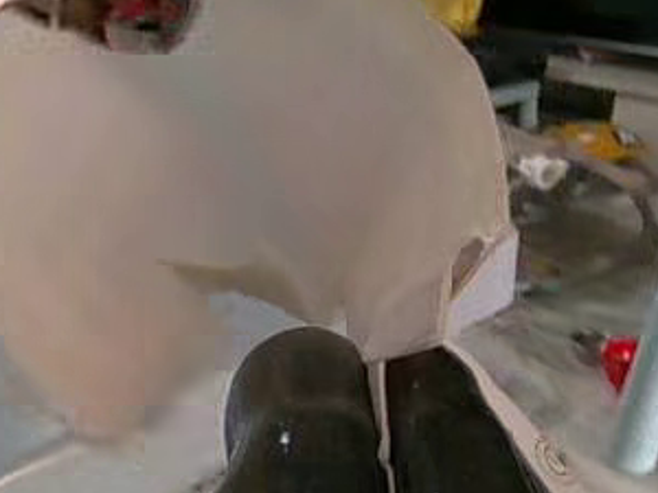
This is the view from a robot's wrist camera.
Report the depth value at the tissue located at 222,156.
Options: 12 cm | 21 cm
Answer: 12 cm
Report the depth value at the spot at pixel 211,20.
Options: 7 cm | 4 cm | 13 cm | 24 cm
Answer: 13 cm
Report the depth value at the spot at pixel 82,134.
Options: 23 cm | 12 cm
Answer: 12 cm
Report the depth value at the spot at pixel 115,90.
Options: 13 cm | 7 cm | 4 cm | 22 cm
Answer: 13 cm
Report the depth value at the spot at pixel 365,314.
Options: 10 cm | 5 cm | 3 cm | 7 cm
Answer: 10 cm
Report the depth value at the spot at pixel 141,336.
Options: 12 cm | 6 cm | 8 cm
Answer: 12 cm
